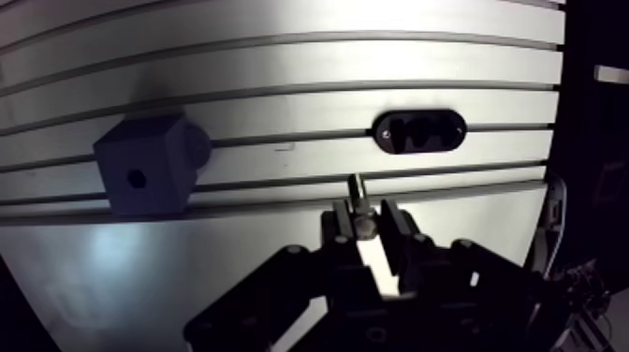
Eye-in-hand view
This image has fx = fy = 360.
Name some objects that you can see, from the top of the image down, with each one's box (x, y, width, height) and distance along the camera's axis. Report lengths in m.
1. black oval plastic part: [372, 110, 95, 44], 0.352 m
2. purple plastic block: [94, 116, 117, 99], 0.294 m

